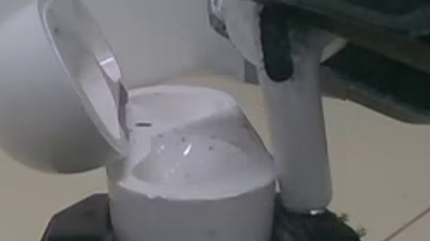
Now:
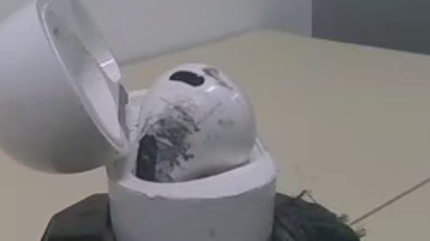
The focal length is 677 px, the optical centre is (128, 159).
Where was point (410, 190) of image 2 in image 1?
out of view
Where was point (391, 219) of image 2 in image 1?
out of view
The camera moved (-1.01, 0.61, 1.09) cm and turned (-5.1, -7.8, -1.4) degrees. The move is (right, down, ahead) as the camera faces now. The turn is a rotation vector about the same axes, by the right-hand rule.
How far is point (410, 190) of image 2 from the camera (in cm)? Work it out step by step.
Match in image 1: out of view, so can't triangulate
Depth ≈ 43.5 cm
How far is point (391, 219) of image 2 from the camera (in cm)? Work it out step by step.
Match in image 1: out of view, so can't triangulate
Depth ≈ 40.0 cm
